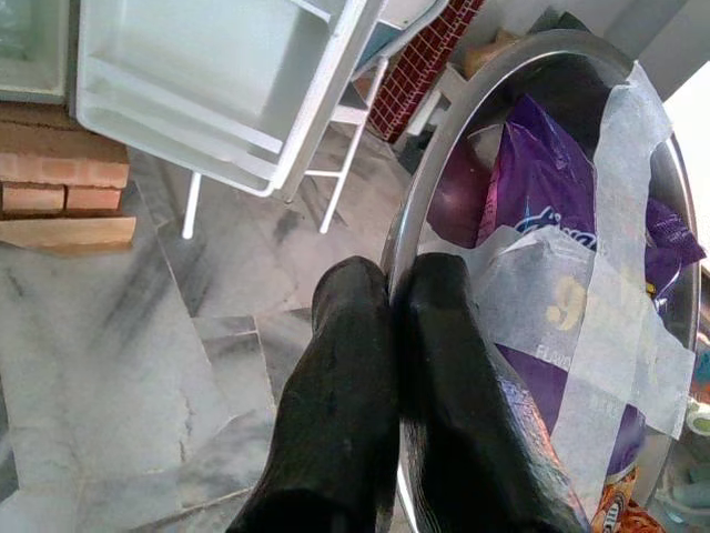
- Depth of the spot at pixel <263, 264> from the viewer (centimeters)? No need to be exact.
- 115 centimeters
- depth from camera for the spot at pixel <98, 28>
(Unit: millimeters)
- 700 millimeters
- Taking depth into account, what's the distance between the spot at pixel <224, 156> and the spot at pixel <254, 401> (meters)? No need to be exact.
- 0.48 meters
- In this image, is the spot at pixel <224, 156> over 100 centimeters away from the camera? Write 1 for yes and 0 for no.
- 0
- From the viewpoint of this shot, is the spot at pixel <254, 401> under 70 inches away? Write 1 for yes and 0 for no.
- 1
